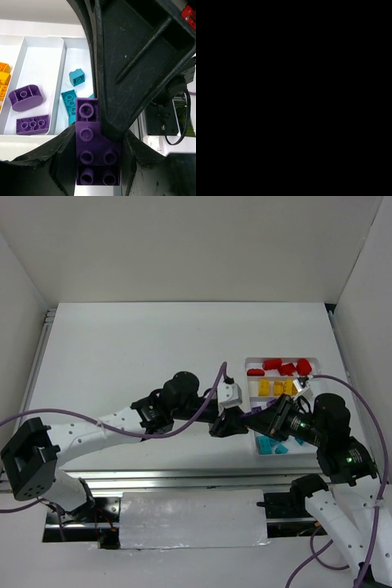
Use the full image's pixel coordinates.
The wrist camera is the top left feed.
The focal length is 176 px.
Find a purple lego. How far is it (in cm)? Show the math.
Position in the image: (97, 149)
Edges: (76, 141), (114, 141)
Apparent span = 114 - 76 = 38 px
True span ≈ 2.7 cm
Distance = focal length · true span / apparent span = 176 · 2.7 / 38 = 12.5 cm
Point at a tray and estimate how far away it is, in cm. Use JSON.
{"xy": [60, 67], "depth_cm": 42.2}
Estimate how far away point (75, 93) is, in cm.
38.9
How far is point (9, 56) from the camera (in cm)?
44.5
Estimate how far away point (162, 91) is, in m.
0.345
